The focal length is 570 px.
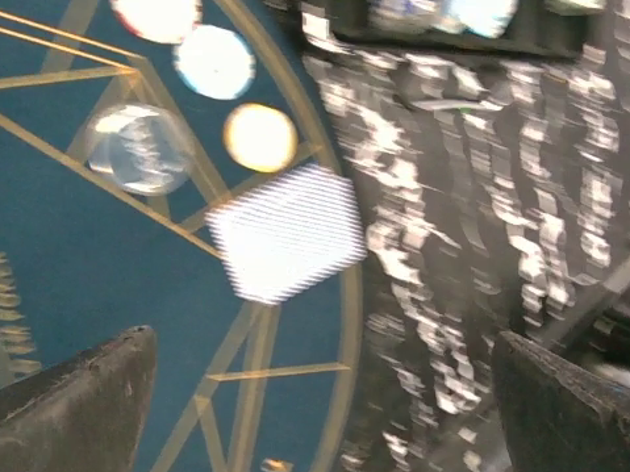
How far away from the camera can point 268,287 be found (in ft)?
1.27

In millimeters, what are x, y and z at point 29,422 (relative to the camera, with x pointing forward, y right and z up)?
(87, -44, -29)

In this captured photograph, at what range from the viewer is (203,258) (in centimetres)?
35.7

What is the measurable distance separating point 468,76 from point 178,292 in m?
0.29

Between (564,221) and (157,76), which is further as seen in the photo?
(564,221)

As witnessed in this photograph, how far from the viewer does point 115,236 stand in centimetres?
32.5

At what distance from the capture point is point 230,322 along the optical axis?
375 millimetres

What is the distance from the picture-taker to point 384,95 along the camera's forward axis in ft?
1.39

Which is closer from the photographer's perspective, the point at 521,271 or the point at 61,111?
the point at 61,111

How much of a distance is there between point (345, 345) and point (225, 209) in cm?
14.6

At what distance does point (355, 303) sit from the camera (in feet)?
1.42

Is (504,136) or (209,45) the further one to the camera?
(504,136)

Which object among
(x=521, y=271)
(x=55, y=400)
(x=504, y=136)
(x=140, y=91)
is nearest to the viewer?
(x=55, y=400)

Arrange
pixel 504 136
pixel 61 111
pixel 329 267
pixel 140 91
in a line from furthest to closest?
1. pixel 504 136
2. pixel 329 267
3. pixel 140 91
4. pixel 61 111

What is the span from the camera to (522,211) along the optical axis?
0.54 meters

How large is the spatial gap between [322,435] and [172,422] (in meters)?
0.13

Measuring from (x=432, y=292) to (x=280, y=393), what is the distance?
0.531 feet

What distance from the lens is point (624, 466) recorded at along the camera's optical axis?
0.260 ft

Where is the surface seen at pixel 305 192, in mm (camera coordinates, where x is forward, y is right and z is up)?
(391, -6, 29)

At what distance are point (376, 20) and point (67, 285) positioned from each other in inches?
9.87

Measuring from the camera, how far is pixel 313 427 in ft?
1.40

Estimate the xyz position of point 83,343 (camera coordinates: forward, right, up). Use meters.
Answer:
(0.324, -0.132, -0.062)

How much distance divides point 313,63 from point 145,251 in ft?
0.54
